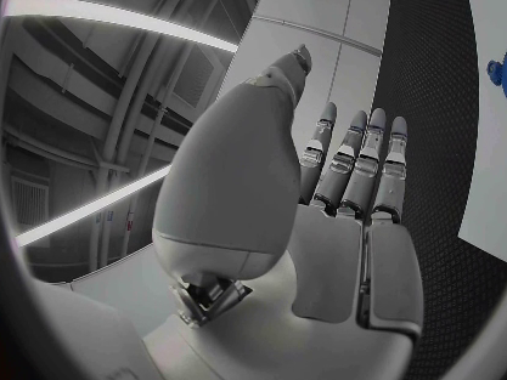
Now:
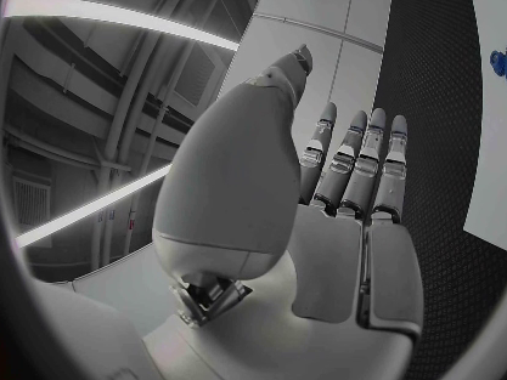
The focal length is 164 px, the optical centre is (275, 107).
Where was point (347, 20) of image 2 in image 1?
[345, 23]
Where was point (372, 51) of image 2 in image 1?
[371, 54]
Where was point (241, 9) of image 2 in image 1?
[240, 11]
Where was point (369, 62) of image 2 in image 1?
[368, 63]
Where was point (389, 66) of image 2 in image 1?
[388, 68]
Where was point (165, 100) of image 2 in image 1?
[164, 101]
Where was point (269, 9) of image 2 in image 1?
[268, 11]
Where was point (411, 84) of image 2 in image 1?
[409, 89]
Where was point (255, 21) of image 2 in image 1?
[255, 23]
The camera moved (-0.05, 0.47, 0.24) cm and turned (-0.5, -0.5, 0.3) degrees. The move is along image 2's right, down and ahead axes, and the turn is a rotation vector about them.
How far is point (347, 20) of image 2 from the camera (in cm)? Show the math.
Match in image 1: (345, 23)
Lens distortion: too large to triangulate
Estimated depth: about 110.6 cm
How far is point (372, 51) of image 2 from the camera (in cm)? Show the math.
Match in image 1: (371, 54)
Lens distortion: too large to triangulate
Estimated depth: about 101.1 cm
